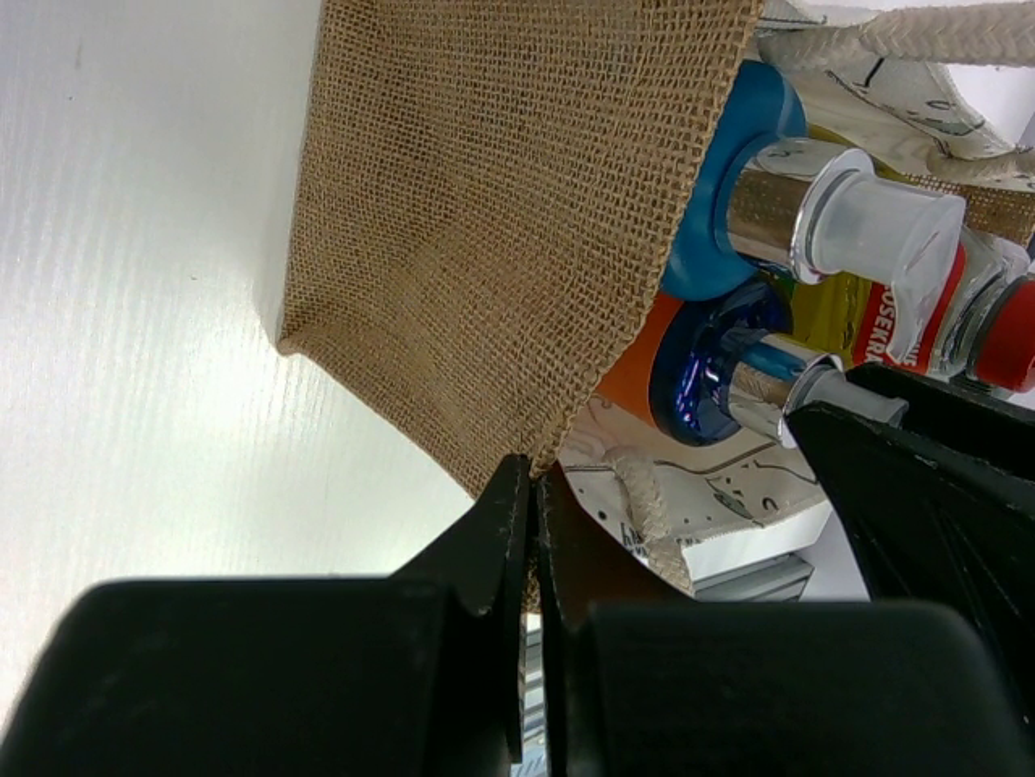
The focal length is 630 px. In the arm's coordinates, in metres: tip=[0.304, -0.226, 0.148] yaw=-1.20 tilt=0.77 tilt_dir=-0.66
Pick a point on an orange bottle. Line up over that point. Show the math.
Orange bottle: pixel (636, 369)
Spot straight below the gripper: (307, 309)
Error right in the picture ≈ 0.048 m
Error up in the picture ≈ 0.007 m, after correcting for the viewing angle (in raw pixels, the point is below the landing spot)
Picture right, in the arm's axes = (cos(yaw), sin(yaw)) = (cos(-1.20), sin(-1.20)) = (0.362, -0.932)
Picture up, in the arm's axes = (-sin(yaw), cos(yaw)) = (0.932, 0.362)
Move = error right × picture right + error up × picture up = 0.048 × (0.362, -0.932) + 0.007 × (0.932, 0.362) = (0.024, -0.042) m
Target = tip + move = (0.304, -0.226) + (0.024, -0.042) = (0.328, -0.268) m
Length of the move = √(0.024² + (-0.042)²) = 0.048 m
Lined up before the move (within 0.02 m)? 0.048 ≥ 0.02, so no
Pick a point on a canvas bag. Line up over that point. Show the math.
Canvas bag: pixel (485, 211)
Spot straight below the gripper: (307, 309)
Error right in the picture ≈ 0.009 m
Error up in the picture ≈ 0.054 m
Picture right, in the arm's axes = (cos(yaw), sin(yaw)) = (cos(-1.20), sin(-1.20)) = (0.362, -0.932)
Picture up, in the arm's axes = (-sin(yaw), cos(yaw)) = (0.932, 0.362)
Move = error right × picture right + error up × picture up = 0.009 × (0.362, -0.932) + 0.054 × (0.932, 0.362) = (0.054, 0.011) m
Target = tip + move = (0.304, -0.226) + (0.054, 0.011) = (0.358, -0.215) m
Length of the move = √(0.054² + 0.011²) = 0.055 m
Lined up before the move (within 0.02 m)? 0.055 ≥ 0.02, so no
